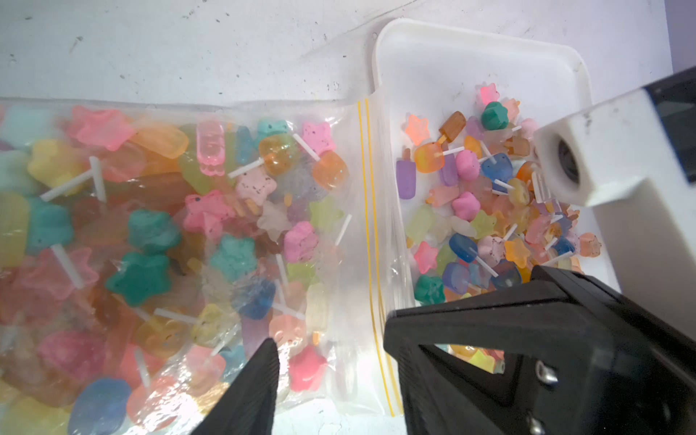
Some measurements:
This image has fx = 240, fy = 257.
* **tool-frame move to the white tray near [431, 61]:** 3 inches to the right, 4 inches up, 7 inches forward
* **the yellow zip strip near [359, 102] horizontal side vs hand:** right
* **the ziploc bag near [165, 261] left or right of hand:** left
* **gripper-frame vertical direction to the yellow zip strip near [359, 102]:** up
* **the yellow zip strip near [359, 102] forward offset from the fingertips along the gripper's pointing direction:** 5 inches
